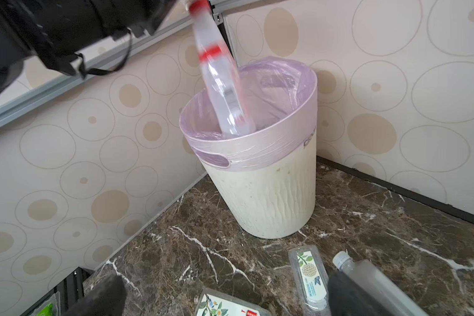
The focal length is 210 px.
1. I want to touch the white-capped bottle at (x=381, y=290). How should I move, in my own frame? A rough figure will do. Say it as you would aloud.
twenty-four centimetres to the right / twenty-two centimetres down / fourteen centimetres forward
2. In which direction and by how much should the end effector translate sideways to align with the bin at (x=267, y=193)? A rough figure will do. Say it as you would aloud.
eight centimetres to the right
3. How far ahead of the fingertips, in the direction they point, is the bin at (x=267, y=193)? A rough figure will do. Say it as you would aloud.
twenty-six centimetres
